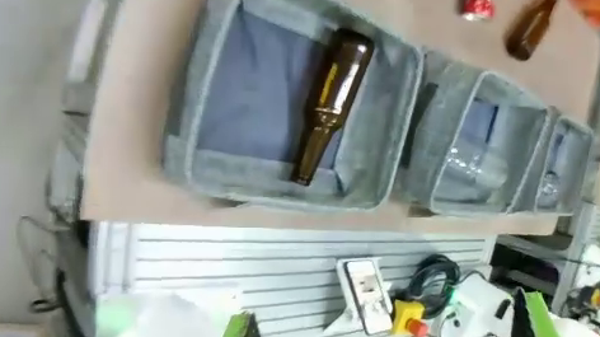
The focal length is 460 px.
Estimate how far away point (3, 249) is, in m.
1.034
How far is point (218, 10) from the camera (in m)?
0.388
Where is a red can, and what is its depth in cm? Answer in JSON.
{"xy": [479, 8], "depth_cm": 68.6}
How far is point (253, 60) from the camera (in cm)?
49.2
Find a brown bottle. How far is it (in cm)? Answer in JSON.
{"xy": [348, 52], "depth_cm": 52.2}
